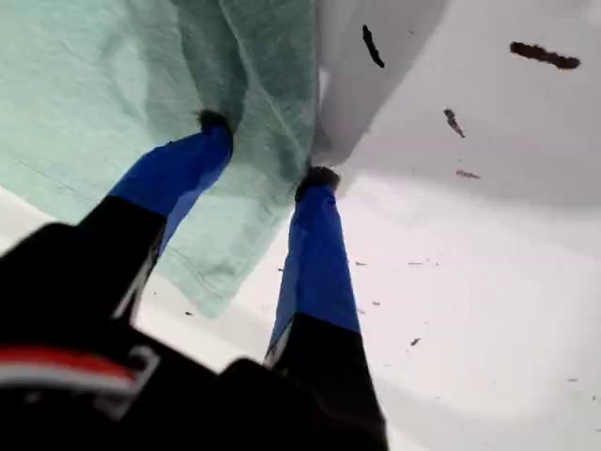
Give the depth of pixel x=518, y=163 relative to the camera. (in inches) Round it. Return JSON. Answer: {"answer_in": 5}
